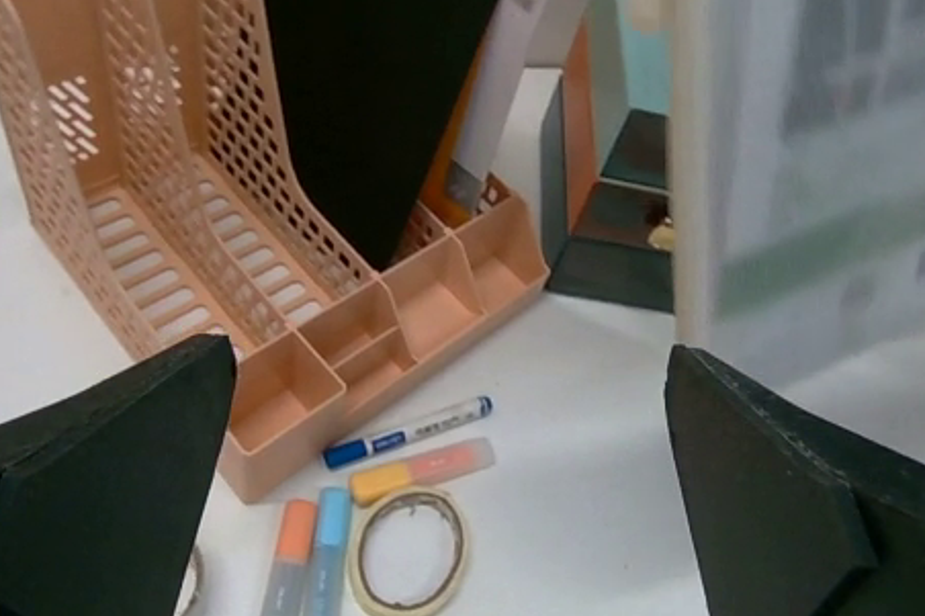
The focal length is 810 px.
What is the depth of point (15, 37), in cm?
47.7
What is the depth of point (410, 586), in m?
0.574
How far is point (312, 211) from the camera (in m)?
0.656
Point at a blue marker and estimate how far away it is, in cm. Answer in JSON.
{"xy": [479, 408], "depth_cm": 66.3}
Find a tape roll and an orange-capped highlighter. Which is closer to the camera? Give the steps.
Tape roll: at (387, 608), depth ~ 55.4 cm
Orange-capped highlighter: at (461, 459), depth ~ 63.3 cm
Comparison: 55.4 < 63.3
Closer: tape roll
